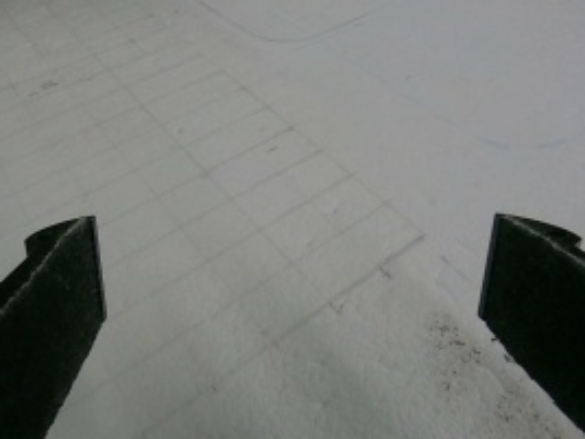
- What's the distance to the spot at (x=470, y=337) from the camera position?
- 16.0 cm
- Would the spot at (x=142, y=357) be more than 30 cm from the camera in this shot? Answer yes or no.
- no
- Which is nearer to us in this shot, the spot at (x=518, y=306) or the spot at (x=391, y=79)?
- the spot at (x=518, y=306)
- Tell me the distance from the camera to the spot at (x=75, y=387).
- 14.0 cm
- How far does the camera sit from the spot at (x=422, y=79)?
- 24.8 cm
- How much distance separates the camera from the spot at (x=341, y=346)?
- 15.5 cm
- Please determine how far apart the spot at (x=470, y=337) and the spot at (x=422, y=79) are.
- 14.0 cm
